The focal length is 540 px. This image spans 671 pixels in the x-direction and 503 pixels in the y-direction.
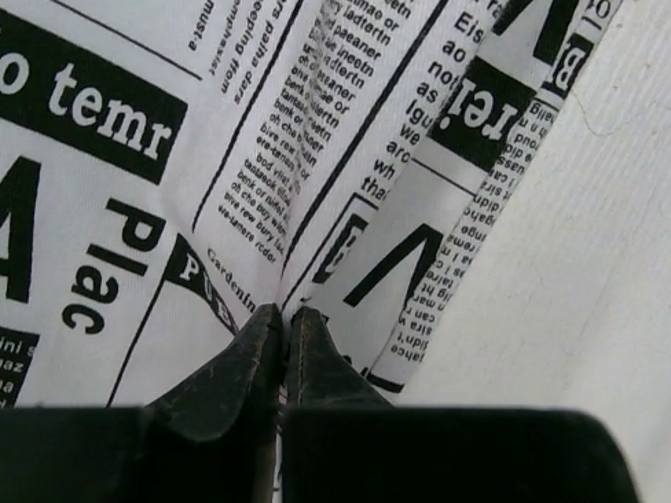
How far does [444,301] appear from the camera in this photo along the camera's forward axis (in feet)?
0.707

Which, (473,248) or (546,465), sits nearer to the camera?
(546,465)

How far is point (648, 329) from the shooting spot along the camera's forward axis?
0.230 meters

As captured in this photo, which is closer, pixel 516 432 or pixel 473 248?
pixel 516 432

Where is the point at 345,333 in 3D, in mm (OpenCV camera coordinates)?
(4, 32, 212)

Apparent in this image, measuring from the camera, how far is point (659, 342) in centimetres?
23.3

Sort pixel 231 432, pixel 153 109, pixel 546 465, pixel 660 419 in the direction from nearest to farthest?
1. pixel 546 465
2. pixel 231 432
3. pixel 153 109
4. pixel 660 419

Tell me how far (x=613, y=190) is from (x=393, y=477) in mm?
210

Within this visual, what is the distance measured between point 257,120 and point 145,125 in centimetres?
4.1

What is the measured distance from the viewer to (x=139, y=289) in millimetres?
199

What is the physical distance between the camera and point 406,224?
20.3 centimetres

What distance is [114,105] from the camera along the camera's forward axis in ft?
0.602

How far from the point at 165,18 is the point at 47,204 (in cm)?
7.7

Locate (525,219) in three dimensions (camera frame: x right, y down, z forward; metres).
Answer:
(0.073, -0.012, 0.210)

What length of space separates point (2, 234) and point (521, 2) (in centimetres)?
19.7

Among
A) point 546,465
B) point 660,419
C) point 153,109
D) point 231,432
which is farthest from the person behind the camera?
point 660,419

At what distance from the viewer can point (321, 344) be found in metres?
0.112

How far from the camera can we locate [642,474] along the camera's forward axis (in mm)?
254

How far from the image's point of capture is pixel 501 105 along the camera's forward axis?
196 mm

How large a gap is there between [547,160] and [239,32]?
0.120 meters

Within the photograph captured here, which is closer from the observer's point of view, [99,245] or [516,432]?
[516,432]

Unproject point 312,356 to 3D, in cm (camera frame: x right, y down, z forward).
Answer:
(-0.5, 2.0, 10.5)

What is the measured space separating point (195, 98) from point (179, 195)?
35mm
